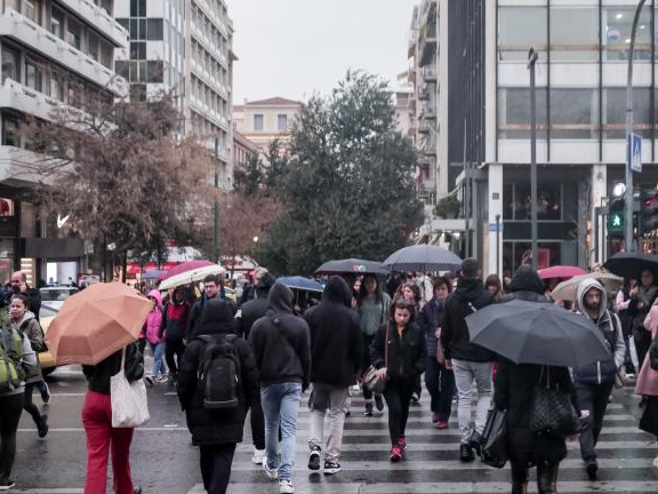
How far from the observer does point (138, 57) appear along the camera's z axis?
7447cm

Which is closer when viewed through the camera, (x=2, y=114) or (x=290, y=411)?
(x=290, y=411)

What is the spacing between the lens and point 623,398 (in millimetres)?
14654

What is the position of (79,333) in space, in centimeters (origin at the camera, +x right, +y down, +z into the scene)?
(-179, 62, 719)

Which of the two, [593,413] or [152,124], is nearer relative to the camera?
[593,413]

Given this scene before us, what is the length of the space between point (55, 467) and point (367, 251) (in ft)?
119

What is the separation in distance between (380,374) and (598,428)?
2.18m

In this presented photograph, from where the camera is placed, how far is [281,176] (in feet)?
159

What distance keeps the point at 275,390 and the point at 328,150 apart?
126ft

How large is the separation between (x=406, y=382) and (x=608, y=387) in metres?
2.02

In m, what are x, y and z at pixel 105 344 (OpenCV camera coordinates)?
(-1.60, 0.70, 7.21)

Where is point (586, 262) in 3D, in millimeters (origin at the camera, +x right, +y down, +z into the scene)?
(10639, 637, 40985)

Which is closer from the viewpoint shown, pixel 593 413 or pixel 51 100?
pixel 593 413

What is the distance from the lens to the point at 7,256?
136ft

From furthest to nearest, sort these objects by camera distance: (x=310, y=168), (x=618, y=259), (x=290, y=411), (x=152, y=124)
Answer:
(x=310, y=168)
(x=152, y=124)
(x=618, y=259)
(x=290, y=411)

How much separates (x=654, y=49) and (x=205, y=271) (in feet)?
98.8

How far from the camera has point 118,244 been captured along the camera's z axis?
39.5m

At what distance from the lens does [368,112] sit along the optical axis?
4744cm

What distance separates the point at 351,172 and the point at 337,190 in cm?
118

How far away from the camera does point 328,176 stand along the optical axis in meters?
46.9

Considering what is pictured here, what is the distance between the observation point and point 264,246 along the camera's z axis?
49.6 meters

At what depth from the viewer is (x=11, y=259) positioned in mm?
42002

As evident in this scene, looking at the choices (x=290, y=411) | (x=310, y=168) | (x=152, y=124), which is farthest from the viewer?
(x=310, y=168)
